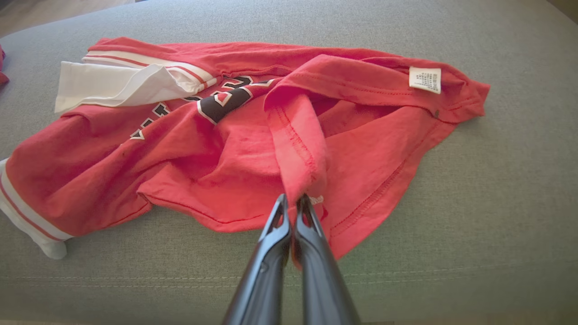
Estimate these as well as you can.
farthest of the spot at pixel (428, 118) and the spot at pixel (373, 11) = The spot at pixel (373, 11).
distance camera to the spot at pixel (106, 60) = 24 centimetres.
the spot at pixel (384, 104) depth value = 19 centimetres.
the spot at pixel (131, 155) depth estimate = 18 centimetres.
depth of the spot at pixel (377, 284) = 18 centimetres.
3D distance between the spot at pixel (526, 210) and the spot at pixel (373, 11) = 28 centimetres.
